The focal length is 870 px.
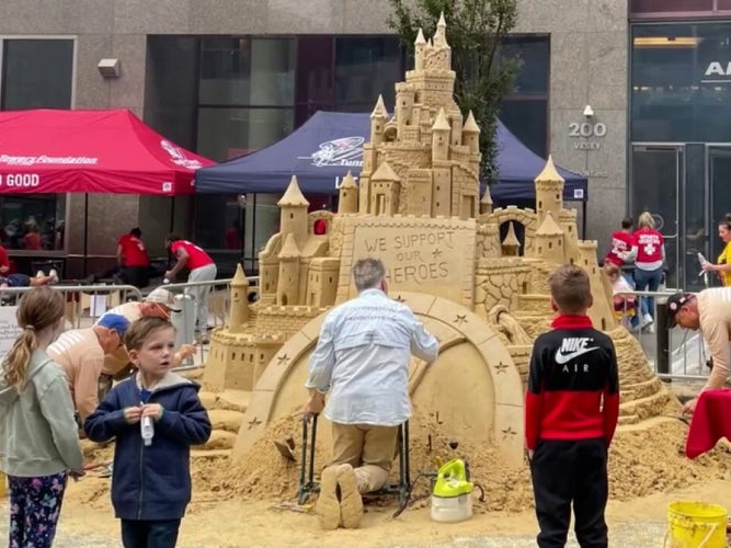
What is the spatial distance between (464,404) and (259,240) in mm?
13102

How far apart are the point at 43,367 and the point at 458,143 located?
654 centimetres

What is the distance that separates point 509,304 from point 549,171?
7.23ft

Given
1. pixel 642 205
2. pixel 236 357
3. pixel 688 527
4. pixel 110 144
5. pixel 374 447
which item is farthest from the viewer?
pixel 642 205

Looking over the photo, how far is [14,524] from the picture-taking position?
413cm

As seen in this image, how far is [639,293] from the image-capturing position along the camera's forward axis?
37.1 feet

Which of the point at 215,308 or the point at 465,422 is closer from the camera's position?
the point at 465,422

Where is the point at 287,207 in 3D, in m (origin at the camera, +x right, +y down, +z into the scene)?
(-0.88, -0.75, 9.87)

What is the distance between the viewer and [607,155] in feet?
60.8

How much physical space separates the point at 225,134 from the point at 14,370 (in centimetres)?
1665

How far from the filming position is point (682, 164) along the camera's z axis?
18.7 m

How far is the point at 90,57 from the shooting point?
19695mm

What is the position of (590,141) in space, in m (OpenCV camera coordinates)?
(4.72, -2.78, 18.57)

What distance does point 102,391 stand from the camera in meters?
7.99

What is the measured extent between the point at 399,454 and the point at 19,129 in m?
12.5

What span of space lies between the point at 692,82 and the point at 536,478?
16390 millimetres

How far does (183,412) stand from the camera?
3.88m

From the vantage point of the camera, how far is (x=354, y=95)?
64.3 ft

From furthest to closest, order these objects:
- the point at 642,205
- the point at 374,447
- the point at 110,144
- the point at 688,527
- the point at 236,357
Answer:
1. the point at 642,205
2. the point at 110,144
3. the point at 236,357
4. the point at 374,447
5. the point at 688,527

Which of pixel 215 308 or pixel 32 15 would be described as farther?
pixel 32 15

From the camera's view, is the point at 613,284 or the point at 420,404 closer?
the point at 420,404

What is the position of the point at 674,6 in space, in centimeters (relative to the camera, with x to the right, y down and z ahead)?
(656, -569, 1883)

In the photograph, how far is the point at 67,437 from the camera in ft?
13.1
